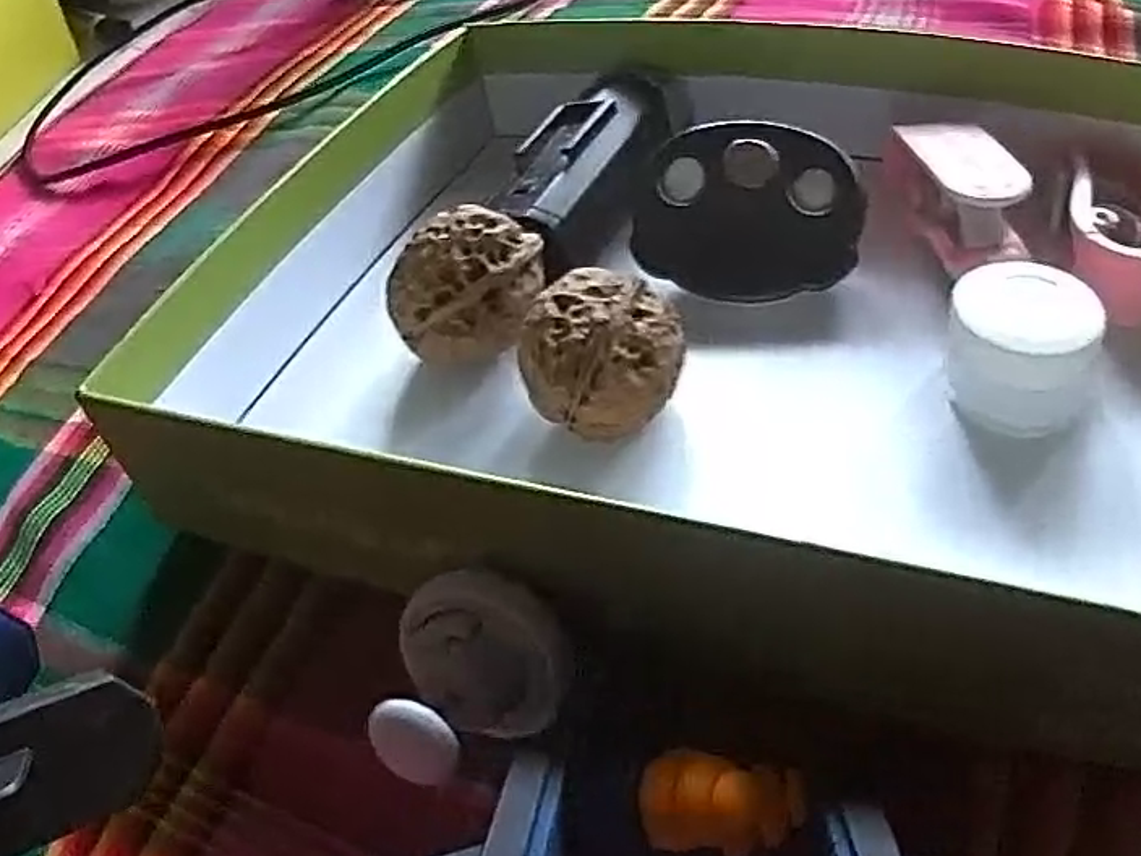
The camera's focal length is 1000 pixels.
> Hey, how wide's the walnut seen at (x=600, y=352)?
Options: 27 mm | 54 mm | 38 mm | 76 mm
27 mm
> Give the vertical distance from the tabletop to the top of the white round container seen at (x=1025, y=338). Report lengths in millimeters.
20 mm.
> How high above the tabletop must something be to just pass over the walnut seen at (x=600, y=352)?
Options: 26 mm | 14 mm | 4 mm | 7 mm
26 mm
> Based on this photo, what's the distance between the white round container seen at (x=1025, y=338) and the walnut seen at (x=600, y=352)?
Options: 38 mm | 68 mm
68 mm
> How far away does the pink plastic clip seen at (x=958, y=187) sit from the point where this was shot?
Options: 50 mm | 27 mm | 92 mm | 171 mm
171 mm
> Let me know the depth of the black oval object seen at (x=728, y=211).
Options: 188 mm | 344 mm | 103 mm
188 mm
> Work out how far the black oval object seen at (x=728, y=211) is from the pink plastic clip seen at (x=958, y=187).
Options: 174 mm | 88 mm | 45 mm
45 mm
